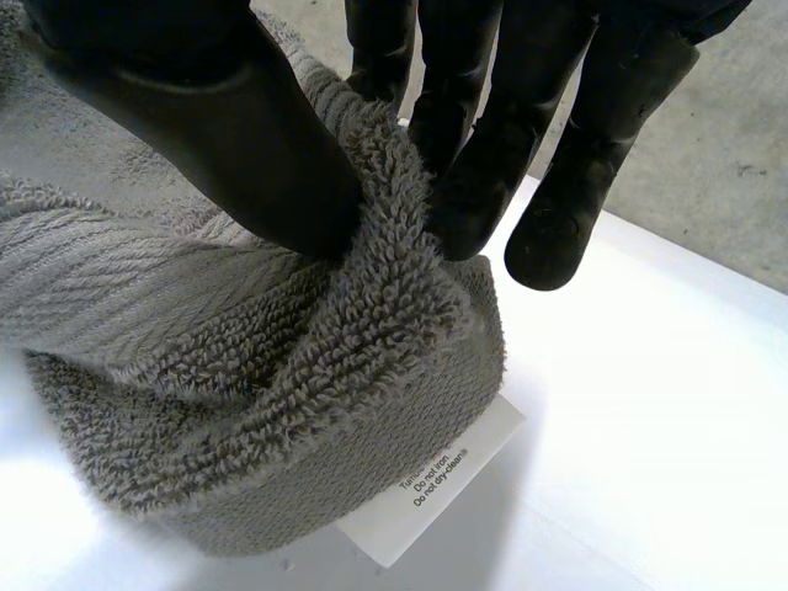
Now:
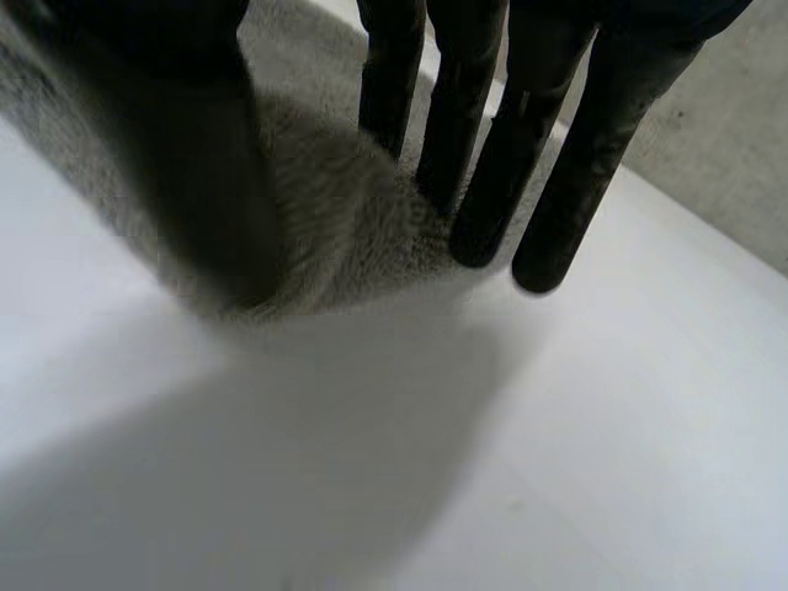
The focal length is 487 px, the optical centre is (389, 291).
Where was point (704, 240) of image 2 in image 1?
[611, 230]
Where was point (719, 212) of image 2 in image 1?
[620, 202]
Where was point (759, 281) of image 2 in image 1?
[662, 257]
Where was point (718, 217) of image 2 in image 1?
[620, 207]
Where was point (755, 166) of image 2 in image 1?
[639, 159]
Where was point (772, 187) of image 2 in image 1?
[657, 174]
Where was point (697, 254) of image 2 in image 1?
[605, 244]
